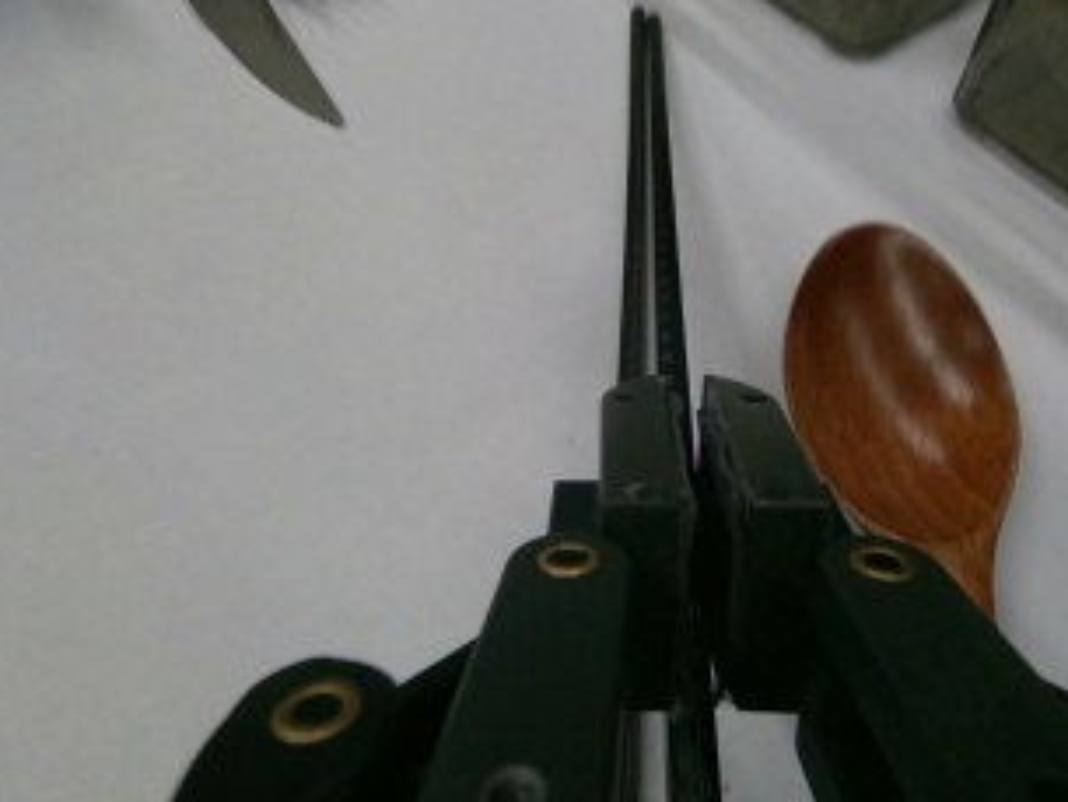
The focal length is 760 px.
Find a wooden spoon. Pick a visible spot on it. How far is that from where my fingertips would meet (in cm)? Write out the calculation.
Where the fingertips would meet: pixel (665, 441), depth: about 11.2 cm
Wooden spoon: pixel (901, 408), depth: about 13.6 cm
Ahead = object depth - fingertip depth = 13.6 - 11.2 = 2.4 cm
Right of the fingertips: about 4.5 cm
Down from the fingertips: about -0.4 cm
Straight-line distance = sqrt(ahead^2 + right^2 + down^2) = sqrt(2.4^2 + 4.5^2 + (-0.4)^2) = 5.1 cm
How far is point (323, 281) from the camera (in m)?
0.182
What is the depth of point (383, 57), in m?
0.225
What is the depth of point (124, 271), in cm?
18.9
